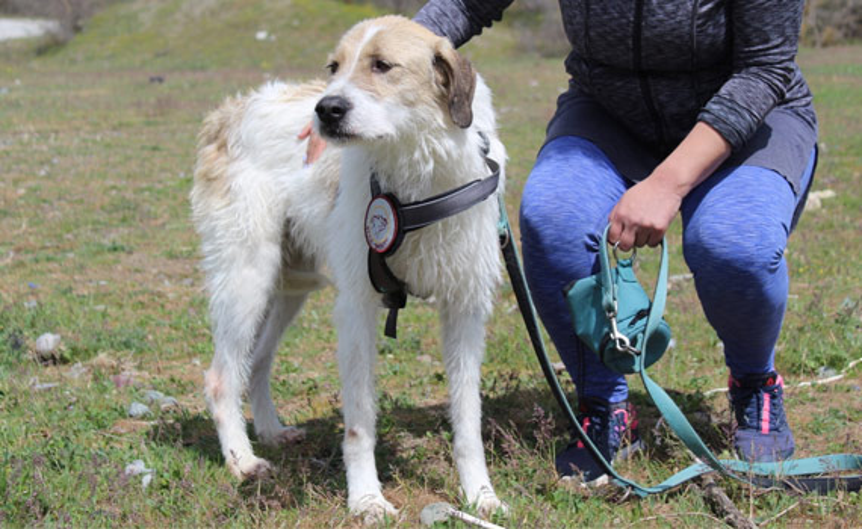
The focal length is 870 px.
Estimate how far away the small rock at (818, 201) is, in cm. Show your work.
Endpoints: (806, 202), (836, 196)
True size ≈ 27.4 cm
Apparent size = √((836 - 806)² + (202 - 196)²) = 31 px
Depth = focal length × true size / apparent size = 870 × 27.4 / 31 = 769.0 cm
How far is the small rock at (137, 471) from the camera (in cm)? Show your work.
Endpoints: (127, 464), (151, 482)
True size ≈ 10.6 cm
Apparent size = √((151 - 127)² + (482 - 464)²) = 30 px
Depth = focal length × true size / apparent size = 870 × 10.6 / 30 = 307.4 cm
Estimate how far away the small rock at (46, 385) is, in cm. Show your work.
Endpoints: (30, 382), (57, 386)
True size ≈ 12.5 cm
Apparent size = √((57 - 30)² + (386 - 382)²) = 27 px
Depth = focal length × true size / apparent size = 870 × 12.5 / 27 = 402.8 cm
